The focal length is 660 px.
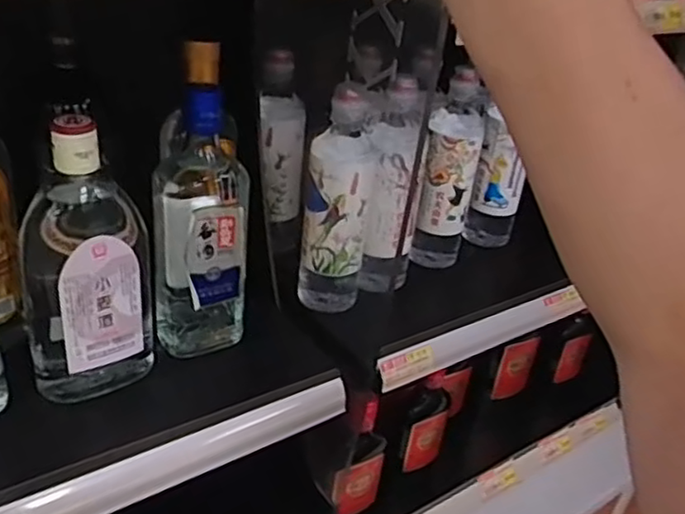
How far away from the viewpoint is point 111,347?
522 millimetres

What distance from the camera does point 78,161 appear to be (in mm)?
448

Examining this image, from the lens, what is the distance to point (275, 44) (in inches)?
26.48

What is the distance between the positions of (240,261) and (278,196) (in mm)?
191

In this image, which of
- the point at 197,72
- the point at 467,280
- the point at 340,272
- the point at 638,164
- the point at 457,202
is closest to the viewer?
the point at 638,164

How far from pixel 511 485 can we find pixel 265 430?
0.50m

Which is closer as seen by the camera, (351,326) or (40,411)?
(40,411)

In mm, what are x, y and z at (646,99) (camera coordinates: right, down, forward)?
(116, -60, 251)

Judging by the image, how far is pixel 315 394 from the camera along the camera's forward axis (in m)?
0.59

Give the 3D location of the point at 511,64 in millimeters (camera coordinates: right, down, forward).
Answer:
(64, -73, 249)

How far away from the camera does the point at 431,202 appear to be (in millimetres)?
754

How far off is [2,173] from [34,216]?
0.08 meters

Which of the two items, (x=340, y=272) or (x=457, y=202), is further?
(x=457, y=202)

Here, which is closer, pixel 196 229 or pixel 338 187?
pixel 196 229

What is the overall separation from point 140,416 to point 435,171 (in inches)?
15.74

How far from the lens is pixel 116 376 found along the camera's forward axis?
21.51 inches

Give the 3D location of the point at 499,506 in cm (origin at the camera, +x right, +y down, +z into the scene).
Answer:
(22.1, 35.0, 92.6)

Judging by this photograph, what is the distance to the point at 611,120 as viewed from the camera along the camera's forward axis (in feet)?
0.83

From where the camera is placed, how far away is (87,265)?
475mm

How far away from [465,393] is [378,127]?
1.528 feet

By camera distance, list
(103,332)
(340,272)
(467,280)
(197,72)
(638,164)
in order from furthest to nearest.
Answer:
(467,280)
(340,272)
(197,72)
(103,332)
(638,164)

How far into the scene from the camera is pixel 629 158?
263 millimetres

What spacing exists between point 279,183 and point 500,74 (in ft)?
1.61
